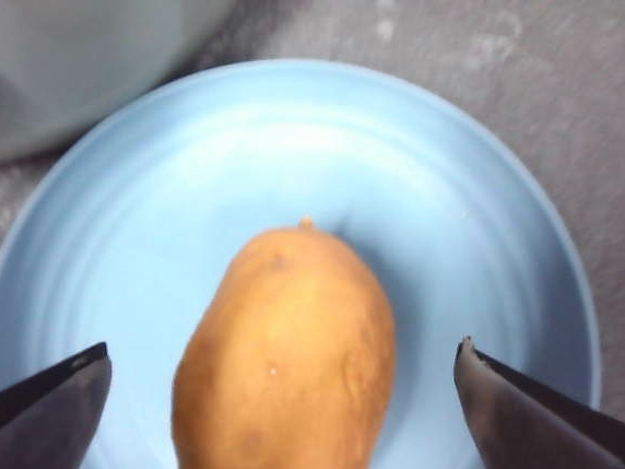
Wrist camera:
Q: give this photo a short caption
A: orange-brown potato on a blue plate
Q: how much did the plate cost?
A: i can't tell what the plate cost from a photo.
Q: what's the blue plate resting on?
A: the blue plate is on a dark grey, slightly marked surface.
